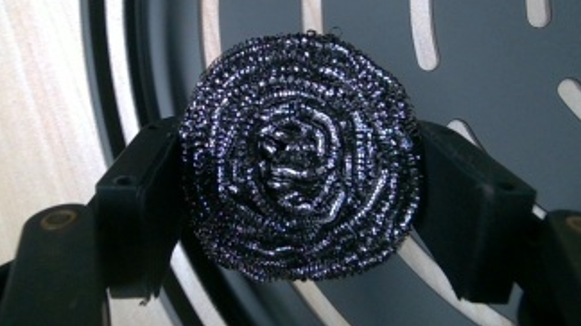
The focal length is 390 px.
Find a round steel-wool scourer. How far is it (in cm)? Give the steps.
Position in the image: (300, 138)
Edge pixels: (290, 36), (312, 279)
Size in pixels = sqrt((312 - 290)^2 + (279 - 36)^2) = 244 px
True size ≈ 5.2 cm
Depth = focal length * true size / size in pixels = 390 * 5.2 / 244 = 8.3 cm
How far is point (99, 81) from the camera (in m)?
0.16
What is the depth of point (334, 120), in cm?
8.0
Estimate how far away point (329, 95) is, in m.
0.08
